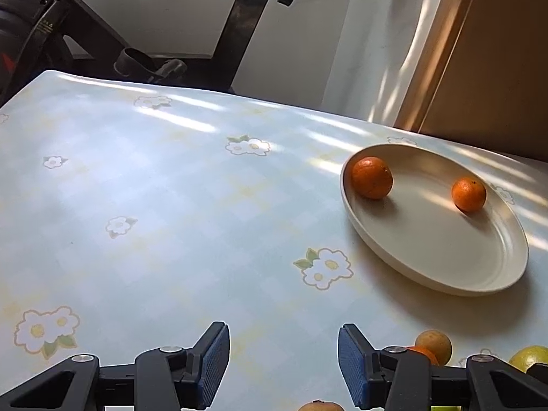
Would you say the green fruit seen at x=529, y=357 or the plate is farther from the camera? the plate
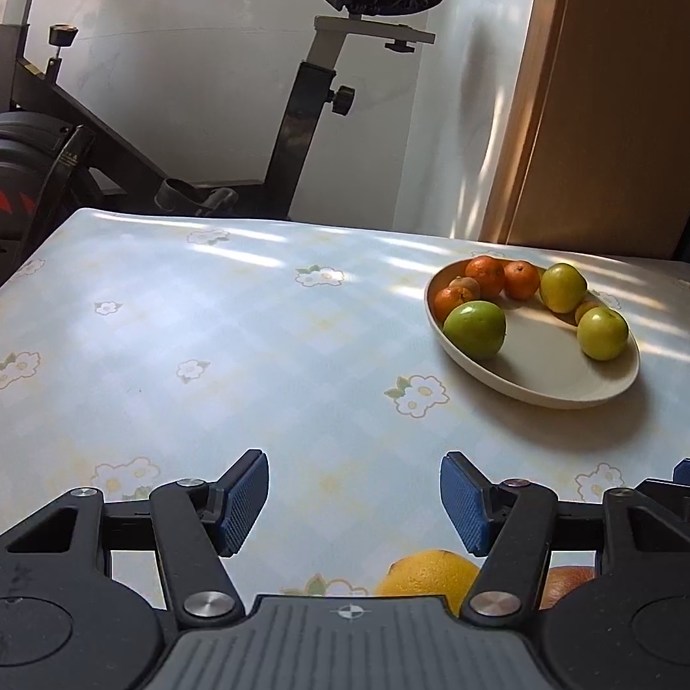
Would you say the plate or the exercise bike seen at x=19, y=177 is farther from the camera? the exercise bike
